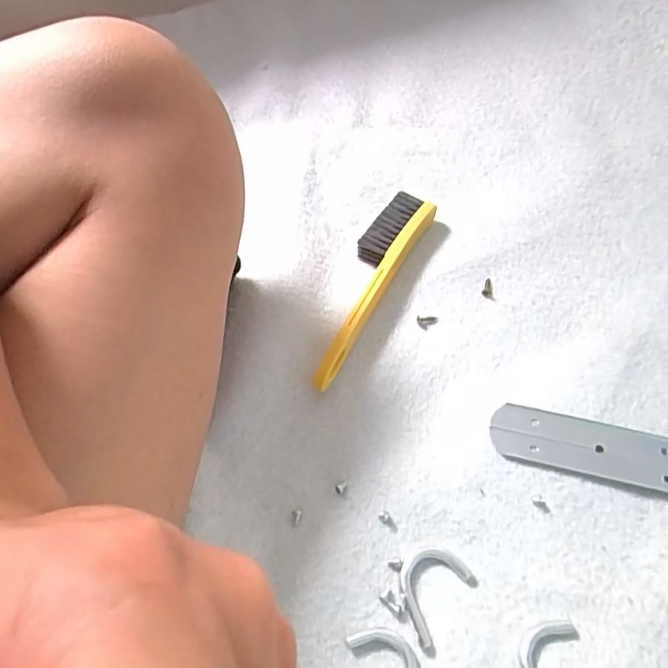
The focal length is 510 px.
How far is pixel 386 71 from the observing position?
48.5 cm

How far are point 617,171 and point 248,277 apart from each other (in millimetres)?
329

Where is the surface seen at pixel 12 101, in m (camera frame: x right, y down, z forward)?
(-0.131, -0.095, 0.209)

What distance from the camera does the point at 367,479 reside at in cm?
29.1

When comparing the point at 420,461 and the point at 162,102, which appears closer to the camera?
the point at 162,102

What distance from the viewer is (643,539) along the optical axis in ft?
0.922

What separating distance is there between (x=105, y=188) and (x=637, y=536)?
322 mm

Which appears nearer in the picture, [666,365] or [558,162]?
[666,365]

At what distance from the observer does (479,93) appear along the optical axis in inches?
18.86

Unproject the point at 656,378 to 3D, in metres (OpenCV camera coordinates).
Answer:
(0.211, 0.029, 0.333)

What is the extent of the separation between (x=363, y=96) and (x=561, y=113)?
182 millimetres

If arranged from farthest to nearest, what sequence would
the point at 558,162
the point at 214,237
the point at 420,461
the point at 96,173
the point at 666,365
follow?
the point at 558,162 → the point at 666,365 → the point at 420,461 → the point at 214,237 → the point at 96,173

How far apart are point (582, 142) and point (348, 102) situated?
0.687ft

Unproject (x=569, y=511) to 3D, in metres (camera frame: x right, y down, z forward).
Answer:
(0.133, 0.100, 0.288)

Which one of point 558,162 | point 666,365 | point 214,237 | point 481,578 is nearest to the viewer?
point 214,237

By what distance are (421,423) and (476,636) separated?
11.4 centimetres

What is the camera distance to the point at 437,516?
11.13 inches

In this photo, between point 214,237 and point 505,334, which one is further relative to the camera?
point 505,334

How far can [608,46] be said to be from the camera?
0.535 m

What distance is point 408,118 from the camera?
1.483 ft

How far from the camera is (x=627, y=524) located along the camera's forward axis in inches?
11.23

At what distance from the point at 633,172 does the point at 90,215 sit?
1.418 ft

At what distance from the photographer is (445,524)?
281mm
